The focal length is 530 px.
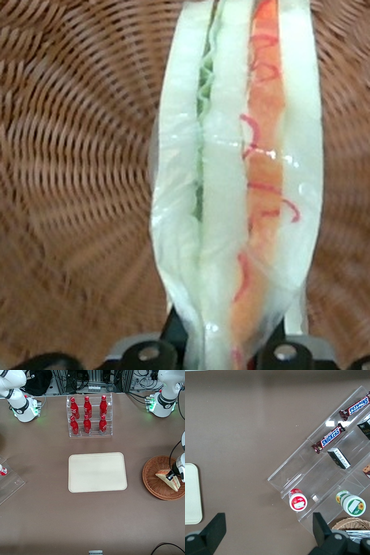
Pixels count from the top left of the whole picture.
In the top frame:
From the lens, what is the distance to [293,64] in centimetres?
15.6

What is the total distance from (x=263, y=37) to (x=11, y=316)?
0.770 ft

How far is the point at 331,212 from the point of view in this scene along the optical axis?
0.989 ft

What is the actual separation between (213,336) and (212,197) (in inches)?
1.35

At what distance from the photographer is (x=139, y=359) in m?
0.121

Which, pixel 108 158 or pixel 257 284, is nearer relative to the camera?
pixel 257 284

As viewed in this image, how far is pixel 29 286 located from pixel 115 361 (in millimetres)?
218

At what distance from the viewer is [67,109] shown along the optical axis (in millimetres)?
315

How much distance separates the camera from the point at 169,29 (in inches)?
11.35

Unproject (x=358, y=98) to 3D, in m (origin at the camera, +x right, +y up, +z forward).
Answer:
(0.096, 0.047, 0.281)

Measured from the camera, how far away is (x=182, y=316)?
0.139 meters

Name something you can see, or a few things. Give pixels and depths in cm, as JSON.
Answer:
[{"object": "basket", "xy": [11, 151], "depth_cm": 33.1}, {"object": "sandwich", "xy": [242, 203], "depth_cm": 13.9}]

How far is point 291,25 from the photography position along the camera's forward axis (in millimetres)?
165

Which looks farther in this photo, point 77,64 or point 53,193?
point 53,193

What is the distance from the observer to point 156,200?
0.143 meters

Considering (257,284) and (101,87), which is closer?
(257,284)

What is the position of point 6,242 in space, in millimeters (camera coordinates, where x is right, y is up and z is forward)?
(-103, -33, 334)

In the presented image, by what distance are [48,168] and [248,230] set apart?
0.214m
